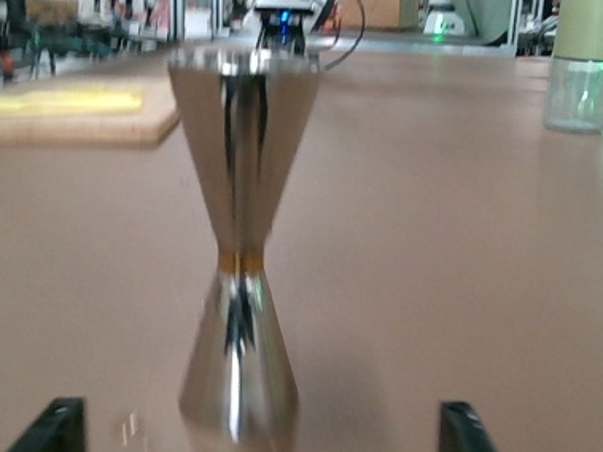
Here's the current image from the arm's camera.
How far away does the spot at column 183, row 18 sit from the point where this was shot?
186.2 cm.
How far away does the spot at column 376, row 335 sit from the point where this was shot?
25.9 cm.
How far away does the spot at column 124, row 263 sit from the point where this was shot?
31.4 cm.
